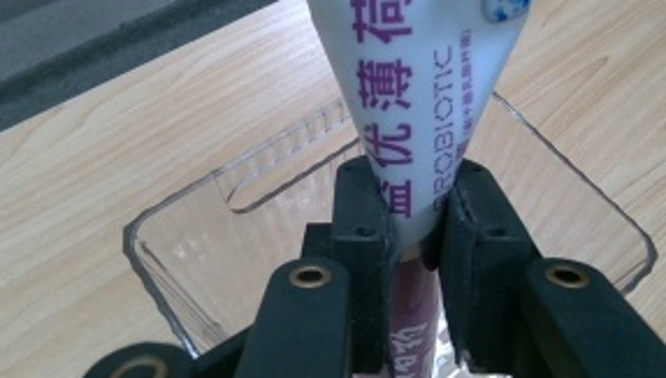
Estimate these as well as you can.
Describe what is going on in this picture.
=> A black gripper is holding a white tube with purple lettering between its two jaws. Below it is a clear container resting on a light wood-grain surface. A dark grey area shows in the upper left corner.
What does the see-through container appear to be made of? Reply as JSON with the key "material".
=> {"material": "clear plastic"}
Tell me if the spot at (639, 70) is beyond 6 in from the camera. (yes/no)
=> yes
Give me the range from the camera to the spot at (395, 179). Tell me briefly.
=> It's roughly 3.3 in from the lens.
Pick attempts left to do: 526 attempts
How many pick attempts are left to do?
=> There are 526 pick attempts left to do.
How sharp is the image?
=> Slightly soft and grainy
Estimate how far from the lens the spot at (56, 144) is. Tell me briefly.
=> The depth is 11.4 in.
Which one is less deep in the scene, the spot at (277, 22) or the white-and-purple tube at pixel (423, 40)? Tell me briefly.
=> The white-and-purple tube at pixel (423, 40).
